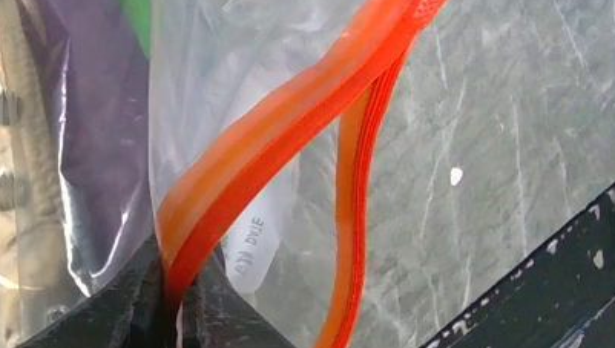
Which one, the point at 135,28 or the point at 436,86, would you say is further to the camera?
the point at 436,86

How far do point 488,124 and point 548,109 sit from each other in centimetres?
4.7

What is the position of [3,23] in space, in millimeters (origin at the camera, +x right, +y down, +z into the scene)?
(-124, -62, 255)

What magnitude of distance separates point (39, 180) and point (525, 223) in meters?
0.29

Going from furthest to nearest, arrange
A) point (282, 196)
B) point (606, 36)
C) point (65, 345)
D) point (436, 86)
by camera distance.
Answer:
point (606, 36)
point (436, 86)
point (282, 196)
point (65, 345)

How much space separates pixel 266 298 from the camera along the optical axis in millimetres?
338

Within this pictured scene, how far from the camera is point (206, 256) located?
0.12m

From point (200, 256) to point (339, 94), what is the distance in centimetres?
4.4

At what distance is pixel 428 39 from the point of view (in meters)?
0.38

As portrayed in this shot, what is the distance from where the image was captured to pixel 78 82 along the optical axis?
27.7 centimetres

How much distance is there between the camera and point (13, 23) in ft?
0.84

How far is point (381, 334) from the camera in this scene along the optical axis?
37.5 centimetres

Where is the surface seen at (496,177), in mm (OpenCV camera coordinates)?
(108, 2, 407)

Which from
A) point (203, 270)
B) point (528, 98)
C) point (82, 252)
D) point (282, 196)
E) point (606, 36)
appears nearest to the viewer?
point (203, 270)

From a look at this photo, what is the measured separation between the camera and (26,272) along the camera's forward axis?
266 mm

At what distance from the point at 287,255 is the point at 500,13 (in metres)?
0.19

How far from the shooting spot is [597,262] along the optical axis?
453 mm

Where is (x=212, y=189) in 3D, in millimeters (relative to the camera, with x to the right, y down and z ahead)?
(-18, 3, 123)

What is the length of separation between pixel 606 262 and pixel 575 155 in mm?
75

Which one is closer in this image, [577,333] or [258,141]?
[258,141]

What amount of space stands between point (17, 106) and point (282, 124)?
173mm

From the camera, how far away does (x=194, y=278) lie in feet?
0.37
